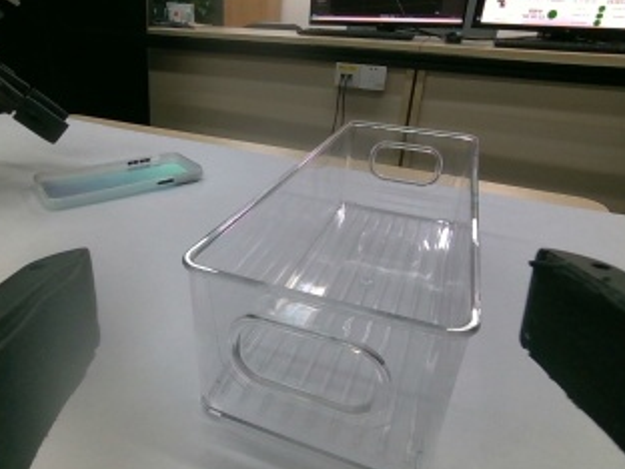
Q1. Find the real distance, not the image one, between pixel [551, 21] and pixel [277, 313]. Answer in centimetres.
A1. 180.2cm

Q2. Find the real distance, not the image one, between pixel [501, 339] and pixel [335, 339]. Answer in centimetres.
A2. 14.4cm

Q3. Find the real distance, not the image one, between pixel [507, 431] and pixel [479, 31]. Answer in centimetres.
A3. 176.2cm

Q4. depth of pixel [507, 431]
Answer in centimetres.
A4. 18.9cm

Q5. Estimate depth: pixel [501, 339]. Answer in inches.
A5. 9.6in

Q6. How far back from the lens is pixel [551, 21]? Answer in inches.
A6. 61.4in

